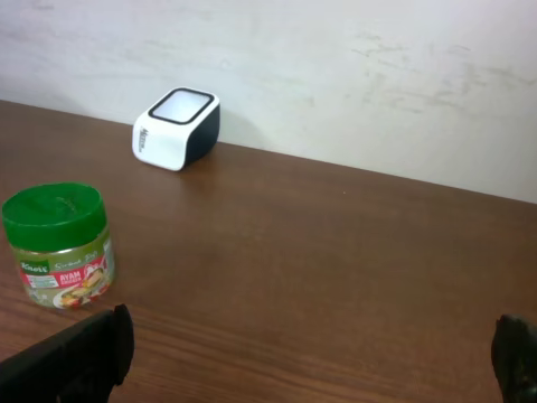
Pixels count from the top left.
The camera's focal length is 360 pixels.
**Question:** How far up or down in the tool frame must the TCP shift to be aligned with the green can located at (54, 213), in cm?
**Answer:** down: 4.8

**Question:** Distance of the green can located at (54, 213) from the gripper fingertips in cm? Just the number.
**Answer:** 25.3

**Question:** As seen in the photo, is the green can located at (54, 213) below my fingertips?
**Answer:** no

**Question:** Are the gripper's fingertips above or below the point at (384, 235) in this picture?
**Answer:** below

